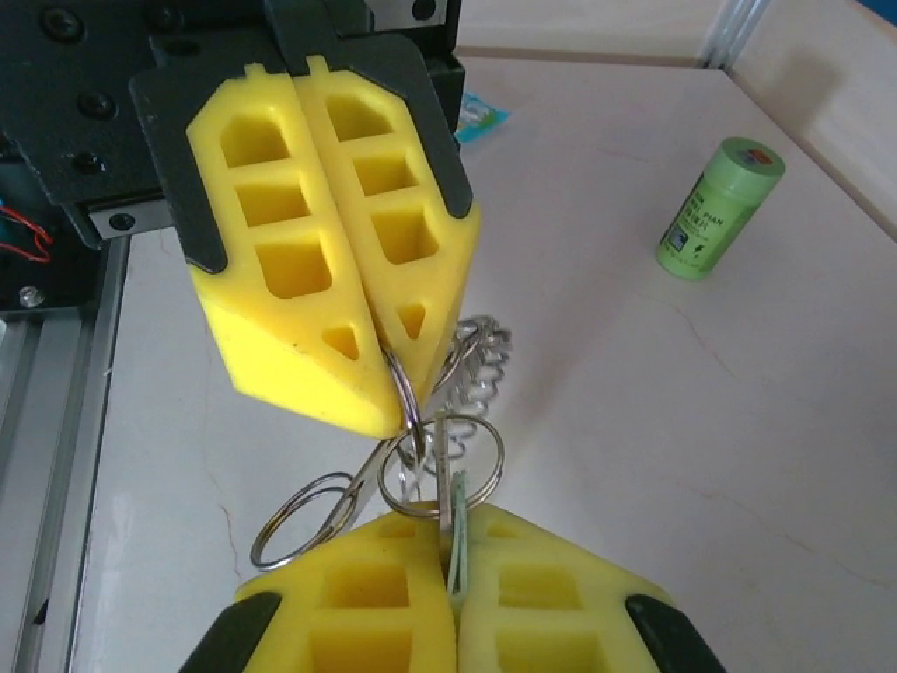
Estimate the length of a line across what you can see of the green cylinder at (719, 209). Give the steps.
Real span: about 4.6 cm
Opposite edges: (692, 190), (742, 226)
Span in pixels = sqrt((742 - 692)^2 + (226 - 190)^2) = 62 px
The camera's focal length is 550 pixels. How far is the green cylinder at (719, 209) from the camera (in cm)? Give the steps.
Depth = focal length * real span / span in pixels = 550 * 4.6 / 62 = 40.8 cm
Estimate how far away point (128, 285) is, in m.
0.372
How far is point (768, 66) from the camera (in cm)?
72.2
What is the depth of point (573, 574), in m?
0.069
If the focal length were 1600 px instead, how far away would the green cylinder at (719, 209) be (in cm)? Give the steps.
Depth = focal length * real span / span in pixels = 1600 * 4.6 / 62 = 118.7 cm
